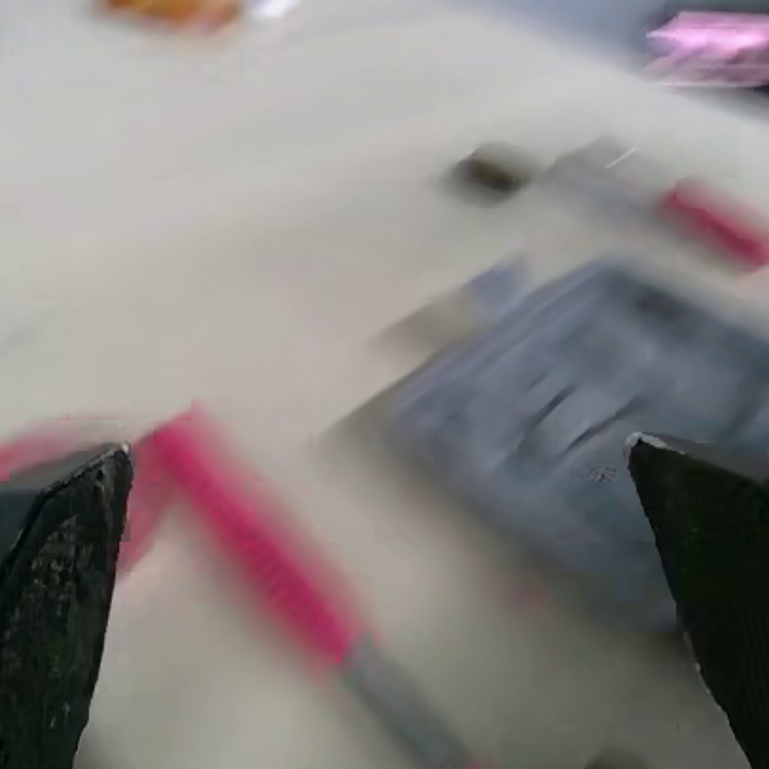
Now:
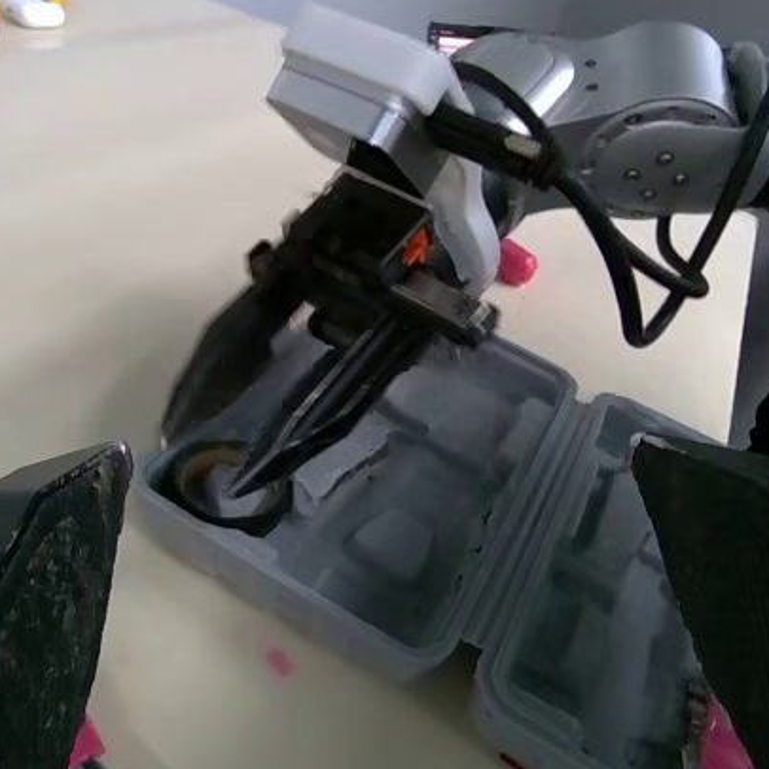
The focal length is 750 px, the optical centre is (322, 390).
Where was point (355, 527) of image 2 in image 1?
[592, 481]
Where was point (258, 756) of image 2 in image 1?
[498, 677]
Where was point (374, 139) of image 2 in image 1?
moved
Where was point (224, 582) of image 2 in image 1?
[462, 517]
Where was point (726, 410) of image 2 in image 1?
out of view
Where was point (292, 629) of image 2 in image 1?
[529, 568]
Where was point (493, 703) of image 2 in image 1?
hidden
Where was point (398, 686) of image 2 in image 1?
[637, 636]
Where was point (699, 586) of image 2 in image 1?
on the gripper
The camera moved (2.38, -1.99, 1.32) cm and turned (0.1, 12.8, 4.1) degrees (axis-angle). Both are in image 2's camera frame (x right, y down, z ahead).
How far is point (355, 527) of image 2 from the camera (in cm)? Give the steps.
Same point in image 1: (592, 481)
Lens distortion: small
With the camera's turn undone = (592, 481) rotated by (-0.1, -12.8, -4.1) degrees = (420, 465)
Parallax in x = 420 - 355 = 65 px
Pixels from centre = 420 - 322 = 98 px
Depth = (focal length × move right - pixels from centre × move ahead) / parallax = (750 × 2.38 - 98 × 1.32) / 65 = (1785 - 129.36) / 65 = 1655.64 / 65 = 25.5 cm
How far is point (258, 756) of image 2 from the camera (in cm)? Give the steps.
Same point in image 1: (498, 677)
Lens distortion: small
With the camera's turn undone = (498, 677) rotated by (-0.1, -12.8, -4.1) degrees = (347, 663)
Parallax in y = 663 - 756 = -93 px
Pixels from centre = 663 - 390 = 273 px
Depth = (focal length × move down - pixels from centre × move ahead) / parallax = (750 × (-1.99) - 273 × 1.32) / (-93) = (-1492.5 - 360.36) / (-93) = -1852.86 / (-93) = 19.9 cm
